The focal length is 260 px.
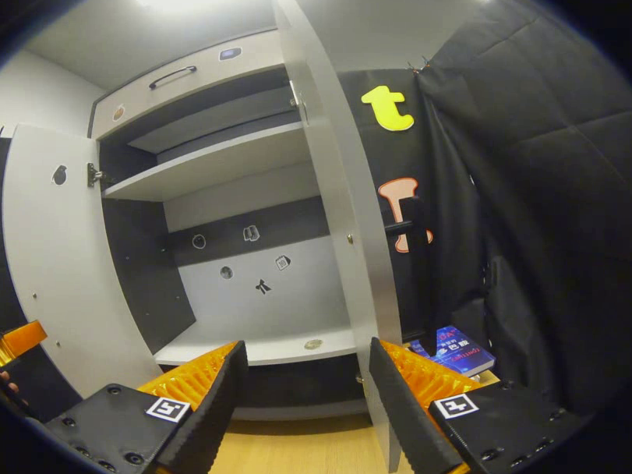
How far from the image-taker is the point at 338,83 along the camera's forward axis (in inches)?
5.11

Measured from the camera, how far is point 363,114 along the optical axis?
3.042 ft

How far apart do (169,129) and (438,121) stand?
1.036 metres

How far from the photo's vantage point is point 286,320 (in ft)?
2.336

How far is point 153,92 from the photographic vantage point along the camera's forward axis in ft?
1.195

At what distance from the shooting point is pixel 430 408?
0.065m

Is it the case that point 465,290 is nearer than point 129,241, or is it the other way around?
point 129,241

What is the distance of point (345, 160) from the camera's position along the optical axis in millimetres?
134

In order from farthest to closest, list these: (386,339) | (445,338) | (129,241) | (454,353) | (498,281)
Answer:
1. (498,281)
2. (445,338)
3. (454,353)
4. (129,241)
5. (386,339)

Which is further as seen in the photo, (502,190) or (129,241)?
(502,190)

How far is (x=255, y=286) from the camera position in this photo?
70.8cm

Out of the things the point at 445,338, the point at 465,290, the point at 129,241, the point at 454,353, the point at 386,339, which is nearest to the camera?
the point at 386,339

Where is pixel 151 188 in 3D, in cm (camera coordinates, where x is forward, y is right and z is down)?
(47.9, -37.9, -12.9)

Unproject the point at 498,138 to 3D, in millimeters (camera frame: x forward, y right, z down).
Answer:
(604, 606, -369)

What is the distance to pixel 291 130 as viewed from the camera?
1.197ft

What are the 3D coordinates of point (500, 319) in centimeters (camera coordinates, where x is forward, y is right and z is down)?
(76.5, 75.7, 37.5)

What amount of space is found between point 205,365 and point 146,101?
1.854 ft

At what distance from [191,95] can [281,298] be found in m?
0.638

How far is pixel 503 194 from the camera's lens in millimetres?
688

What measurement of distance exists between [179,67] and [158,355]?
0.751 meters

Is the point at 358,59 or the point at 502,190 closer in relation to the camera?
the point at 502,190

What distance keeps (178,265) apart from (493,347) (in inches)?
50.92

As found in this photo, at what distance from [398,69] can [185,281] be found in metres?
1.393
